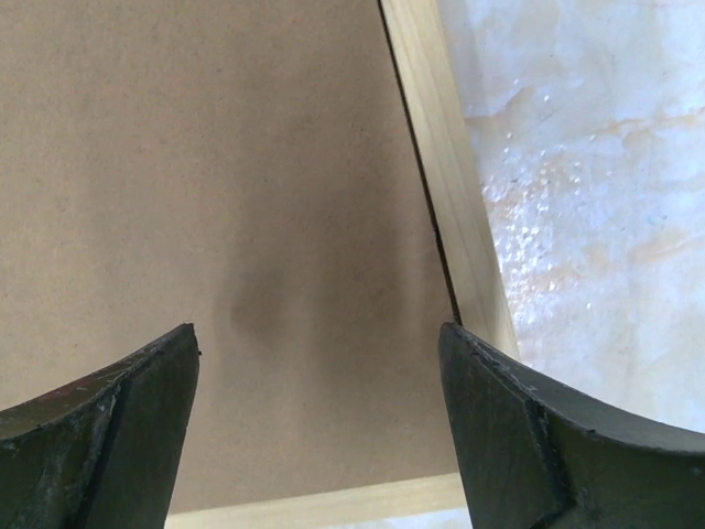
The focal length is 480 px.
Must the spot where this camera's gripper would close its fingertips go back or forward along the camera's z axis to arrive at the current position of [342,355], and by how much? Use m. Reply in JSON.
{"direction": "forward", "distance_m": 0.020}

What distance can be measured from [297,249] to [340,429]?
6.7cm

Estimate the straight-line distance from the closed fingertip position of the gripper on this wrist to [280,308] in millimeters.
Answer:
26

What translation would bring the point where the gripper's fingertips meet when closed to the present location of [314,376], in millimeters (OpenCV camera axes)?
(-3, 19, 22)

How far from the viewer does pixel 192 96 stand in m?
0.161

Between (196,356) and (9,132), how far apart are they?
113 mm

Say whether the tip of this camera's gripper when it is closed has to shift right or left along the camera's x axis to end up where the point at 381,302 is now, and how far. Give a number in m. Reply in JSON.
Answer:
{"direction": "right", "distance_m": 0.021}

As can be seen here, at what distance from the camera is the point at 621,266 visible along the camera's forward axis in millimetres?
162

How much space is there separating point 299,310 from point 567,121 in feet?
0.357

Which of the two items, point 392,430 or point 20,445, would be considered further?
point 392,430

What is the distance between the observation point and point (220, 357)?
0.567 ft

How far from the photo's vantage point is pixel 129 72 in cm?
16.2

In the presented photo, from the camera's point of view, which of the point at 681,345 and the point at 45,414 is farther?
the point at 681,345

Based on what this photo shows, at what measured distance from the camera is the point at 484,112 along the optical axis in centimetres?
15.8

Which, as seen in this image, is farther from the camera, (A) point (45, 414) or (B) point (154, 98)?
(B) point (154, 98)

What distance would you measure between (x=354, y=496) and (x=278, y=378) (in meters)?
0.052

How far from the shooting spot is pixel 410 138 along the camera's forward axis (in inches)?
6.19

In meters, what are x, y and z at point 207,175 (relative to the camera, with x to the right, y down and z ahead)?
(-0.051, -0.031, 0.165)

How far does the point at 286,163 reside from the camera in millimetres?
162

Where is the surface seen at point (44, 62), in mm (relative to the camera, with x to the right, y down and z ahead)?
(-110, -72, 164)

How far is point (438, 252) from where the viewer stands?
0.162 metres

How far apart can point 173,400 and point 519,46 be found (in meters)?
0.148

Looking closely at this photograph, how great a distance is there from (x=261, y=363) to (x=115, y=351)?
2.24 inches

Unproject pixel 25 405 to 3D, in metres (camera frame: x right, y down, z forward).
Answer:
(-0.059, 0.025, 0.082)

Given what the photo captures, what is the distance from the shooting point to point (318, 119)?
15.9 cm
